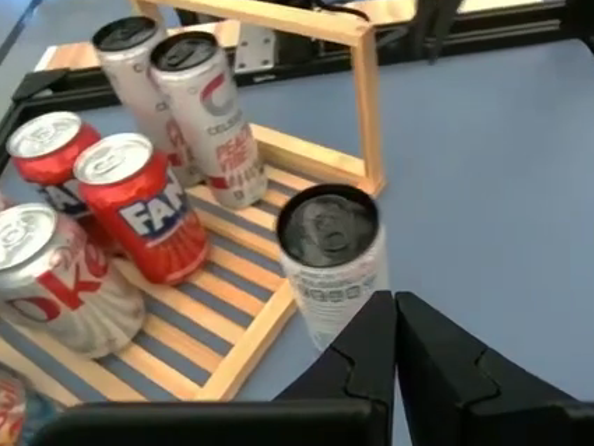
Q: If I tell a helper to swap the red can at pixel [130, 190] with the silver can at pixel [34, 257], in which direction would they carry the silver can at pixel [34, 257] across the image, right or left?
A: right
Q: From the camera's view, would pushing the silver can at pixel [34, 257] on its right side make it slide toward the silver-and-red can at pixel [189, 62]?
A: no
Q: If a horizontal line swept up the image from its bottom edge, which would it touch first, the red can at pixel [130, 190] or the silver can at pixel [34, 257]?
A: the silver can
